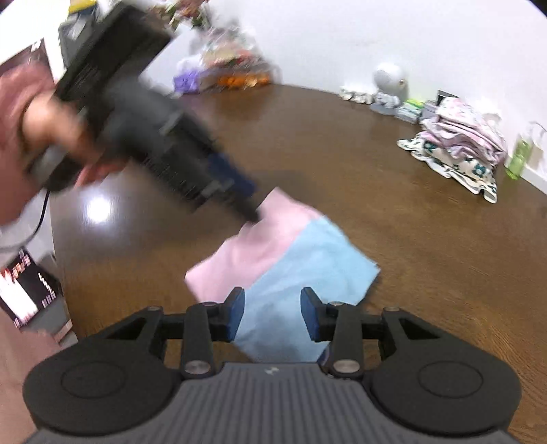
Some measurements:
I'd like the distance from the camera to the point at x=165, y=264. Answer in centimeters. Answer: approximately 24.6 centimeters
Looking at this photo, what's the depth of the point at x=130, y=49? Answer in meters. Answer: approximately 0.107 meters
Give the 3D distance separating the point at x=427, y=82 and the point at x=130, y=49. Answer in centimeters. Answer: approximately 63.4 centimeters
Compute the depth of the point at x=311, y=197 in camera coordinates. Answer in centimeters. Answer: approximately 30.6 centimeters
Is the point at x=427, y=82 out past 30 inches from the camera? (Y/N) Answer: N
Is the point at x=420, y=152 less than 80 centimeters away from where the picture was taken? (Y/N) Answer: Y
